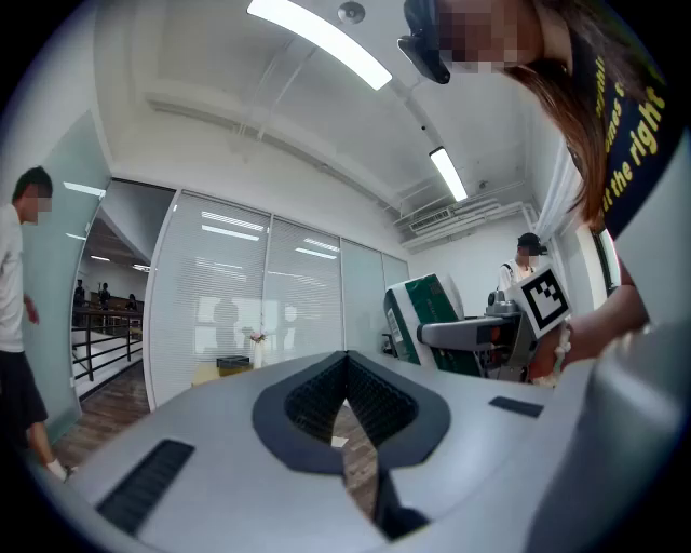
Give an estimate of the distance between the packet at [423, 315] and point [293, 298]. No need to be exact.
About 6 ft.
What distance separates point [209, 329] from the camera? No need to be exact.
About 4 ft.
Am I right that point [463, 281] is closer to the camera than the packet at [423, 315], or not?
No.
